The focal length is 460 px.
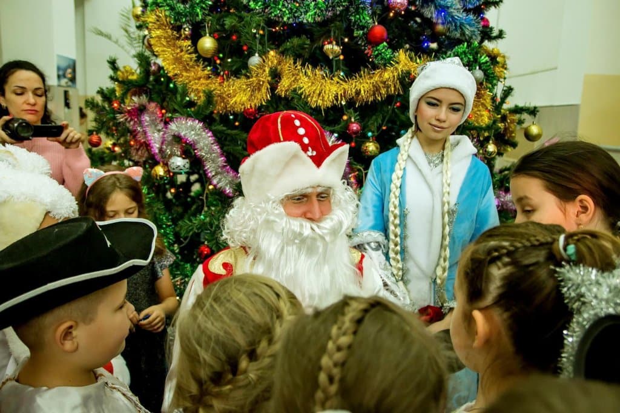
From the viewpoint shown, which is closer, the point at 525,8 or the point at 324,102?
the point at 324,102

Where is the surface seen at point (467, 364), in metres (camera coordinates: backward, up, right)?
(-1.10, -0.38, 0.38)

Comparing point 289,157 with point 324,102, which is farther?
point 324,102

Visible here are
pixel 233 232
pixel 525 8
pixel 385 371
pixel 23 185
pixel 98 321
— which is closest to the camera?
pixel 385 371

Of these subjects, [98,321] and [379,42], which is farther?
[379,42]

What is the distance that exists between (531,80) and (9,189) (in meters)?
4.98

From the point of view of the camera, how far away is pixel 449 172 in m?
2.23

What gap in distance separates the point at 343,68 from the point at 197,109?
99 centimetres

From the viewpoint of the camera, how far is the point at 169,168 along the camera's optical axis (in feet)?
9.52

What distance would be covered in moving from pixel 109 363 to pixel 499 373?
1.36 m

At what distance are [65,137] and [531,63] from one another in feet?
15.1

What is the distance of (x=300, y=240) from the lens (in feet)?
5.83

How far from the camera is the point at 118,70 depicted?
3287mm

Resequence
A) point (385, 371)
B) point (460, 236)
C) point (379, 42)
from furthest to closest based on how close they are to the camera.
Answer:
point (379, 42) > point (460, 236) > point (385, 371)

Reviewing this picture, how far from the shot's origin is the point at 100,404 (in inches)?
48.6

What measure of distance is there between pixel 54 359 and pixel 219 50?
2435 mm

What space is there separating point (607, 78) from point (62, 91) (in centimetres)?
553

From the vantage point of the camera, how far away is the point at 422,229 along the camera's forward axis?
2.24 meters

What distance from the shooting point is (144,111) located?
10.0ft

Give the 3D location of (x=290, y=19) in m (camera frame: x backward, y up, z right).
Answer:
(-2.76, 1.13, -0.11)

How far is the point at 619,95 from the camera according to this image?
3.59 meters

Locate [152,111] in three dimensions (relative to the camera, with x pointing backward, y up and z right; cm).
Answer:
(-302, 62, -104)

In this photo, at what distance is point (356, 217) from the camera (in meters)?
2.19
